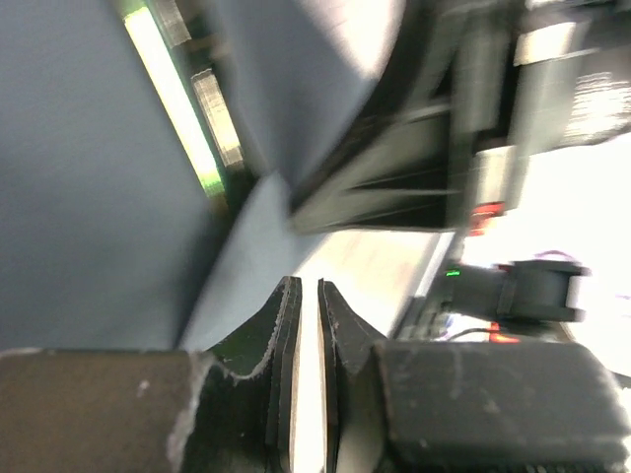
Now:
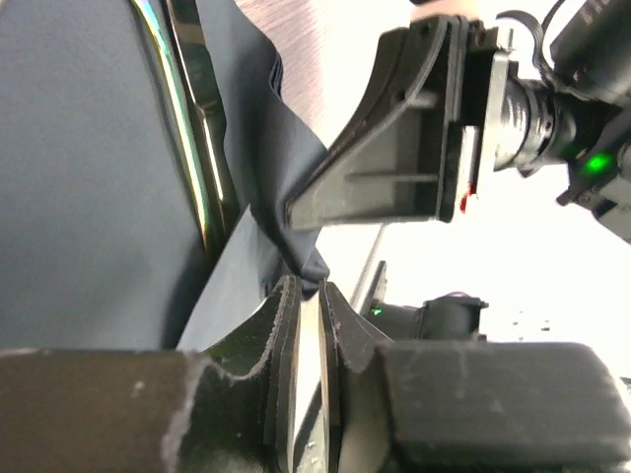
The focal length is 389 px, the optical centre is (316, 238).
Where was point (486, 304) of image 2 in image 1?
[586, 271]
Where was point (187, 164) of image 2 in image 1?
[179, 132]
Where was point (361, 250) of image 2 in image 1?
hidden
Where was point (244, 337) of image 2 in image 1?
on the gripper
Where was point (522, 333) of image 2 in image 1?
[628, 306]
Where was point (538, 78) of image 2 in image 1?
out of view
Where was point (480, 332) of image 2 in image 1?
[573, 302]
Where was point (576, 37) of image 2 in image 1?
out of view
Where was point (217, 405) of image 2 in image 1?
on the gripper
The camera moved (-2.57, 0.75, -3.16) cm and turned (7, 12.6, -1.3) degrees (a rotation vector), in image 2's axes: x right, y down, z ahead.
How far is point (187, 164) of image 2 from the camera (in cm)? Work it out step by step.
In image 1: (179, 132)
Lens distortion: small
With the camera's turn undone = (179, 132) rotated by (-7, -12.6, 1.3) degrees = (81, 169)
Disparity in x = 81 - 187 = -106 px
Pixels from centre = 81 - 316 = -235 px
Depth = (focal length * move right - pixels from centre * move ahead) / disparity = (389 * (-2.57) - (-235) * (-3.16)) / (-106) = (-999.73 - 742.6) / (-106) = -1742.33 / (-106) = 16.4 cm
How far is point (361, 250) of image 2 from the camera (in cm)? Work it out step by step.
In image 1: hidden, so can't triangulate
Estimated depth: about 46.7 cm
